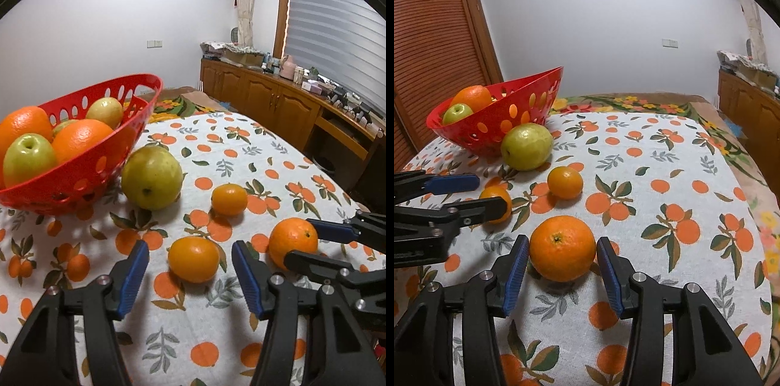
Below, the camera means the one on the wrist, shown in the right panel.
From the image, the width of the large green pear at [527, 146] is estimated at 6.4 cm.
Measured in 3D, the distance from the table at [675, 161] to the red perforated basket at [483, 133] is 24.2 cm.
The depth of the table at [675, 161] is 20.1 cm.
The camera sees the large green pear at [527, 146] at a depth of 20.1 cm.
